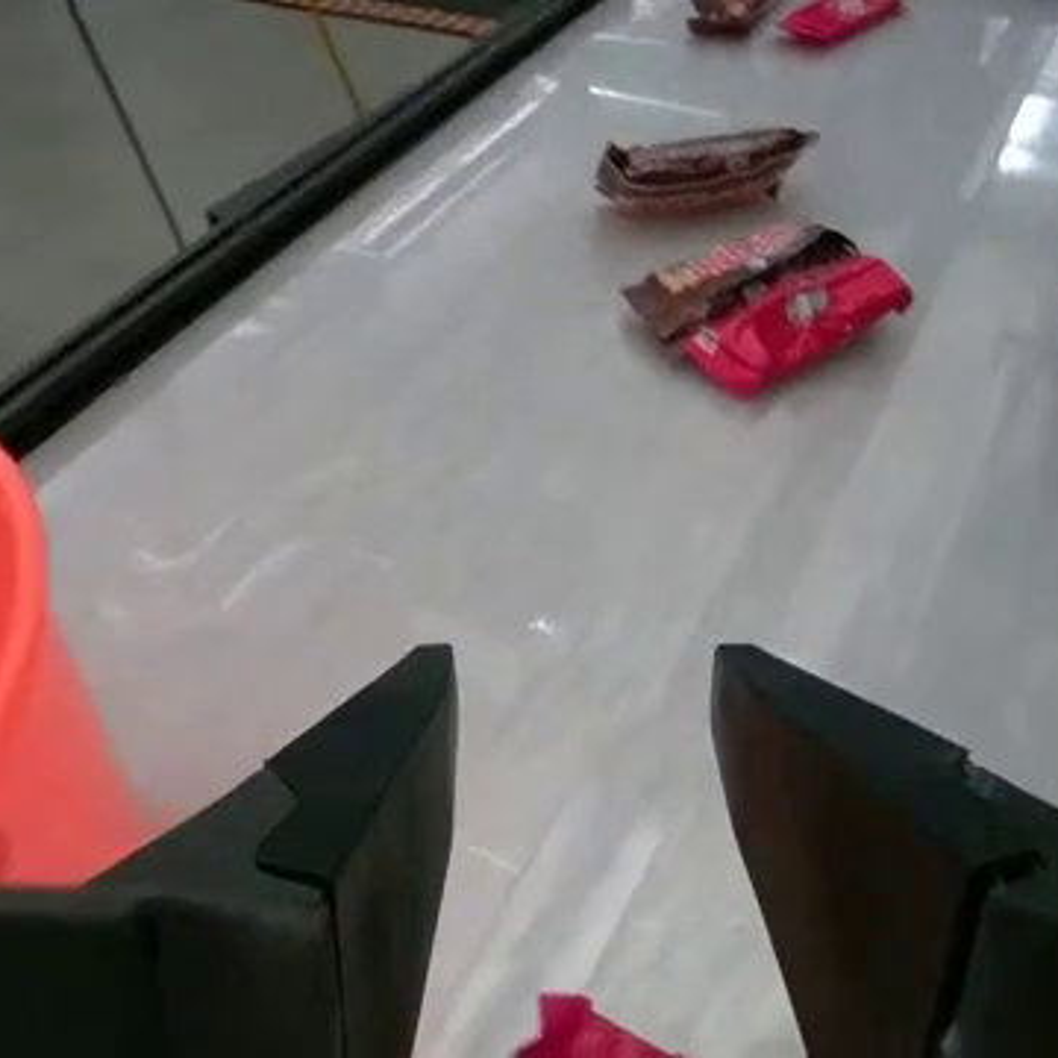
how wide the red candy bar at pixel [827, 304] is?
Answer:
3.4 cm
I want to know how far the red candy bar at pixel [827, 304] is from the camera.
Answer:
34.5 cm
